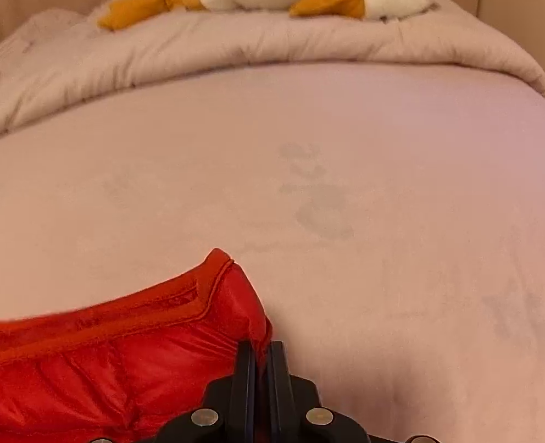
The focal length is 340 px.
[request] Now determine: point <536, 245> or the jacket located at <14, 398>, which is farther from the camera?
[reply] Point <536, 245>, it's more distant.
[request] How far is point <3, 315> from where the picture was taken (millimetres)?
[reply] 223 mm.
[request] Can you tell if point <480, 42> is closer to the camera than point <512, 104>?
[reply] No.
[request] What is the depth value of point <445, 49> (millimetres)?
[reply] Maybe 460 mm.
[request] Let me check the distance from point <480, 42> to the jacket located at <14, 398>. Answer in millimetres.
[reply] I'd say 724 mm.
[request] Point <360, 20> is less than 390 mm from camera, true?
[reply] No.
[request] What is the distance between the camera and point <490, 50> (millimetres)?
[reply] The camera is 447 mm from point <490, 50>.
[request] In the actual world, point <3, 315> is how far from point <512, 104> (millimetres)?
[reply] Around 671 mm, point to point.
